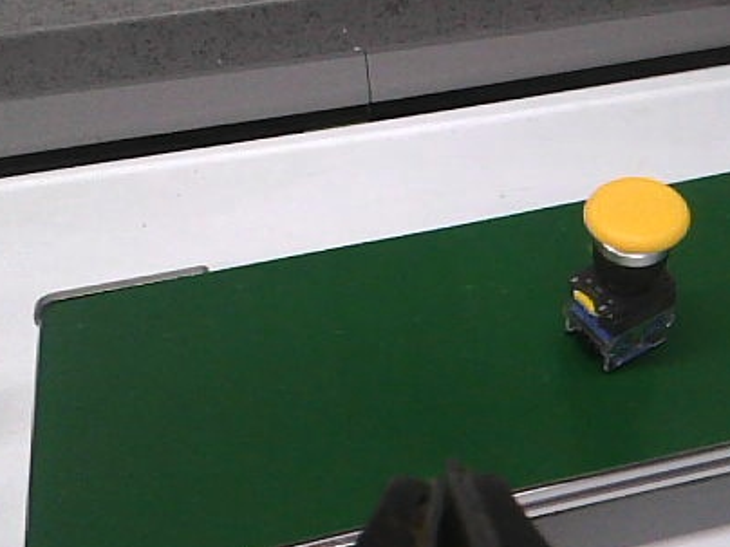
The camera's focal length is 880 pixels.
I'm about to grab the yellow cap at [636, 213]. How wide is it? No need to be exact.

4 cm

